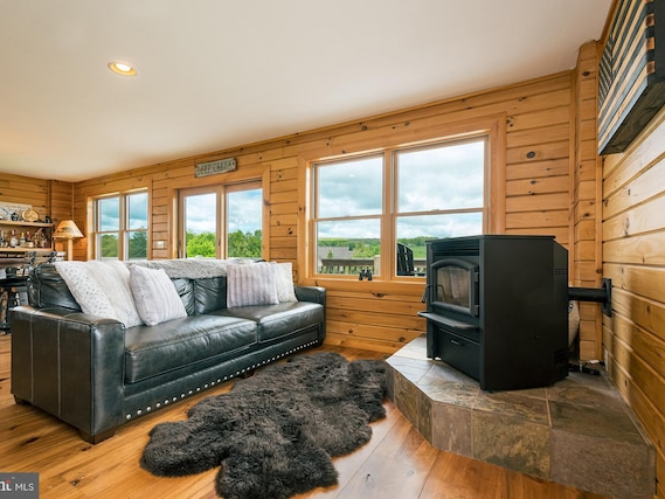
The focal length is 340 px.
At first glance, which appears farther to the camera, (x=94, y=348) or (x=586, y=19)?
(x=586, y=19)

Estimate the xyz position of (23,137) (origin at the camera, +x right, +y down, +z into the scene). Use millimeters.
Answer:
(-3747, -1362, 4079)

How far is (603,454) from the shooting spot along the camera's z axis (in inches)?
53.9

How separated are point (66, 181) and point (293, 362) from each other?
6.48m

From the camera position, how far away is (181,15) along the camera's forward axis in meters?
2.00

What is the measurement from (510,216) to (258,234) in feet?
9.62

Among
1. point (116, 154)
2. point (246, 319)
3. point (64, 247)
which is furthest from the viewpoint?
point (64, 247)

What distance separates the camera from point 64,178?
6.24 meters

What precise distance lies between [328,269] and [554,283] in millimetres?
2382

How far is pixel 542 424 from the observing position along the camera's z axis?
1.47m

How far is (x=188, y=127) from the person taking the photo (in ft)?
12.5

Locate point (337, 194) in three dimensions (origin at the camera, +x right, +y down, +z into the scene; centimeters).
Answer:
(5, -62, 383)

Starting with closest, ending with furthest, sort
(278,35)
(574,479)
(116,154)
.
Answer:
(574,479) → (278,35) → (116,154)

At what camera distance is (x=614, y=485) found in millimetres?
1358

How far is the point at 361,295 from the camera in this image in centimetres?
351

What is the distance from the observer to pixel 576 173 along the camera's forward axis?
2.46 m

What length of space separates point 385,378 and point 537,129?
229cm

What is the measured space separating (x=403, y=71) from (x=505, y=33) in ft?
2.36

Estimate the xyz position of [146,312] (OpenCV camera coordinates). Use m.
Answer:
(-1.27, 0.43, 2.30)

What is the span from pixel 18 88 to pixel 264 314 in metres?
2.86

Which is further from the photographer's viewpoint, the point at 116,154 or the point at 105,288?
the point at 116,154

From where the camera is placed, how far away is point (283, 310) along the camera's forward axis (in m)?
2.96

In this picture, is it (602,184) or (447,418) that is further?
(602,184)
